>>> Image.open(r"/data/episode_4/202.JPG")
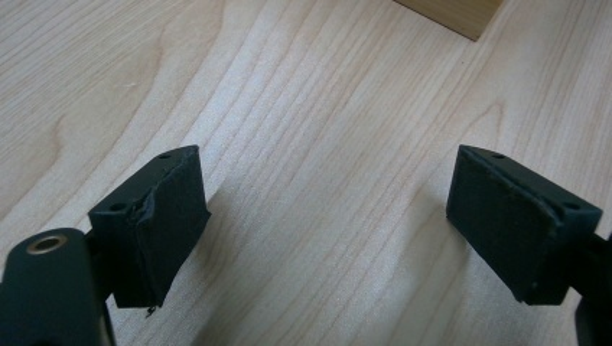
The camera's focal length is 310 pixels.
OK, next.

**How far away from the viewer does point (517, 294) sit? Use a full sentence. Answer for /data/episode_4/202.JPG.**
As far as I can tell, point (517, 294) is 65 mm from the camera.

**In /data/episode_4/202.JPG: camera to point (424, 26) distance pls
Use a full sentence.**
The depth of point (424, 26) is 136 mm.

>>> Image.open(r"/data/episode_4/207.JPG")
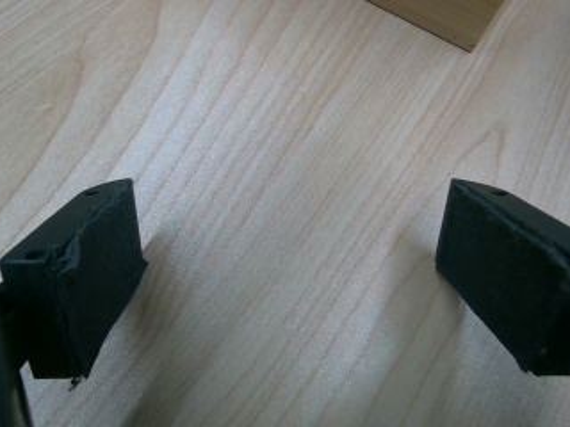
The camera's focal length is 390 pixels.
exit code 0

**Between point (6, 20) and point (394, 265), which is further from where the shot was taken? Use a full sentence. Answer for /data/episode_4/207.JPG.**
Given point (394, 265) and point (6, 20), the farther one from the lens is point (6, 20).

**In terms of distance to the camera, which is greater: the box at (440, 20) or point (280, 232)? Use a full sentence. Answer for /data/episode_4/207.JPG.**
Of the box at (440, 20) and point (280, 232), the camera is farther from the box at (440, 20).

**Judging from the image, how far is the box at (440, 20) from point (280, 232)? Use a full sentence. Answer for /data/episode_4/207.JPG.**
As the crow flies, the box at (440, 20) to point (280, 232) is 93 mm.

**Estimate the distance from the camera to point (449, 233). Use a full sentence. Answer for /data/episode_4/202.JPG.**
The distance between the lens and point (449, 233) is 99 mm.

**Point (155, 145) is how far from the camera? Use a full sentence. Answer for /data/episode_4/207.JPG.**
In camera coordinates, point (155, 145) has a depth of 114 mm.

